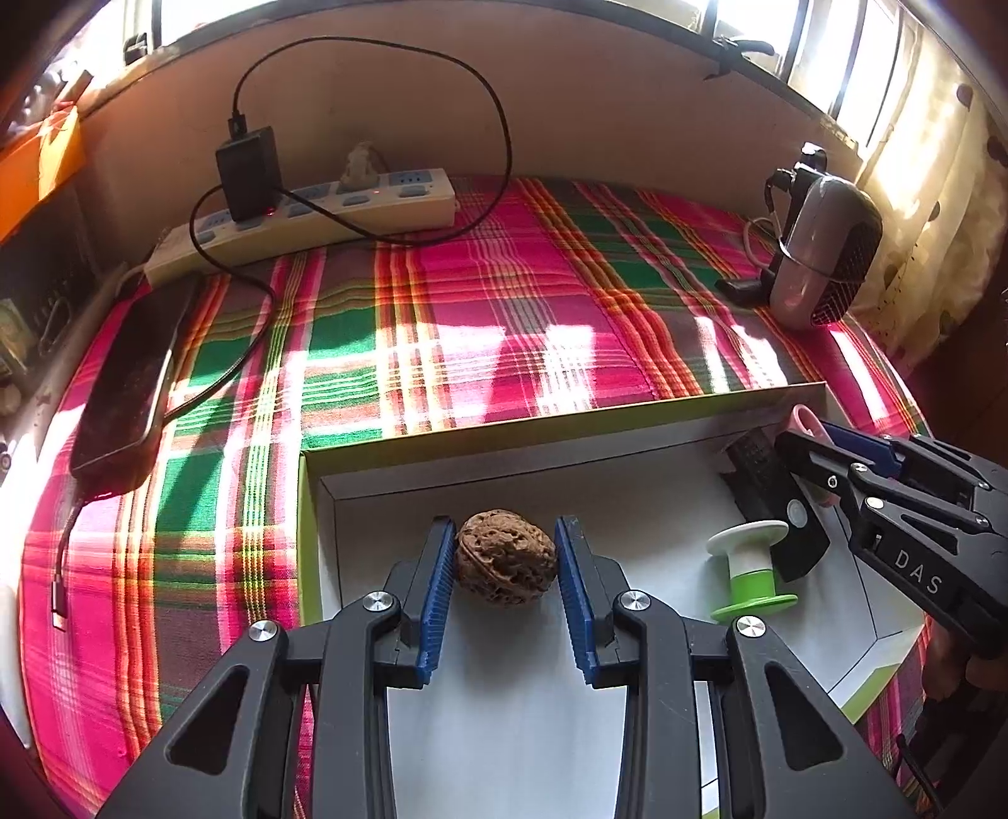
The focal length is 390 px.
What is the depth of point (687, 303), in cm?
23.3
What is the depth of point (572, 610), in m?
0.086
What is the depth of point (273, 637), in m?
0.062
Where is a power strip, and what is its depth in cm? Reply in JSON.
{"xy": [407, 200], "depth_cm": 23.0}
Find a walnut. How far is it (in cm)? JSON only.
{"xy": [505, 558], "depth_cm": 10.3}
